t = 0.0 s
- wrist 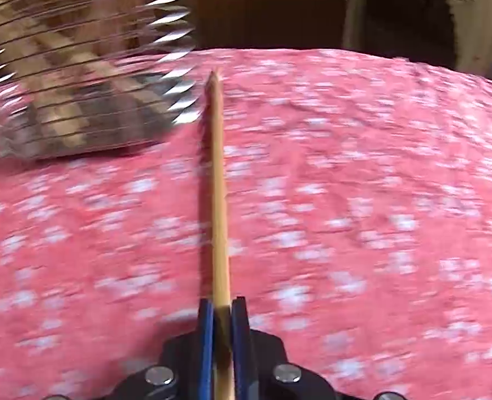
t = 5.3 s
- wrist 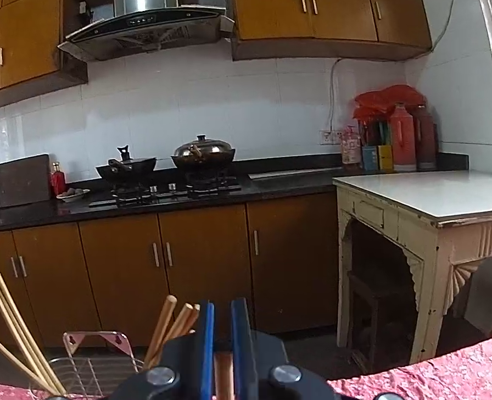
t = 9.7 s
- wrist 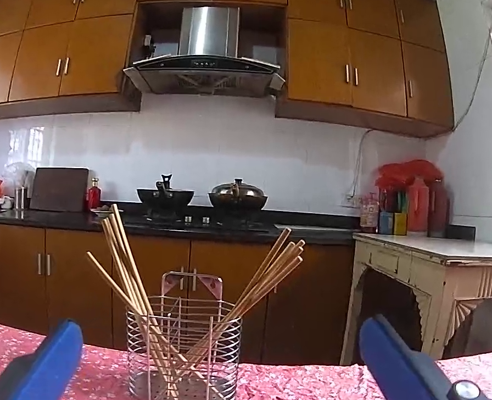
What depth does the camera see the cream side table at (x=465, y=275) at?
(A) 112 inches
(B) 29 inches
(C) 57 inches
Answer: B
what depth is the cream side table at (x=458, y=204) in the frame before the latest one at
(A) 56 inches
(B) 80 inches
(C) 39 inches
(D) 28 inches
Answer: D
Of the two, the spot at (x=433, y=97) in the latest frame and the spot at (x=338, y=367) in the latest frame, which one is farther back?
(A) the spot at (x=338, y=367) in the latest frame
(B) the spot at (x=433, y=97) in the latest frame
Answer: B
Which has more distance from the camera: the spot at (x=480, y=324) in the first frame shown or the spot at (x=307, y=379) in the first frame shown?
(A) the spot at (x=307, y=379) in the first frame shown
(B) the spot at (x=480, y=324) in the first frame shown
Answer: B
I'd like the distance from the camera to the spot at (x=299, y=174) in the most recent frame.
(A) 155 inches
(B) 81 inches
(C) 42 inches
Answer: B
